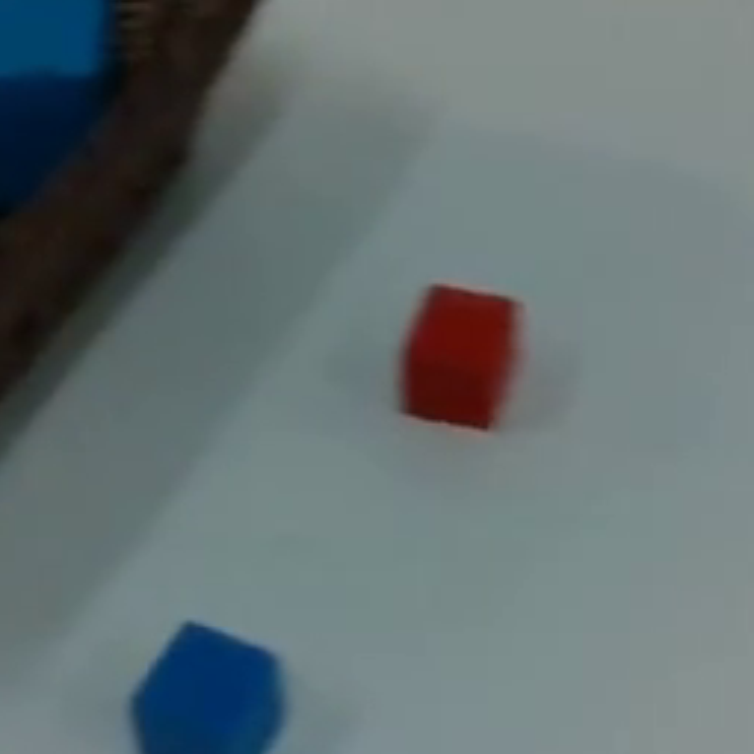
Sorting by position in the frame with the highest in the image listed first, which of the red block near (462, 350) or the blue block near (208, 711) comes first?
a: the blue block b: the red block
b: the red block
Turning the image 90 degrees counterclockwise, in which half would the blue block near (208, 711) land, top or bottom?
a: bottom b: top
a: bottom
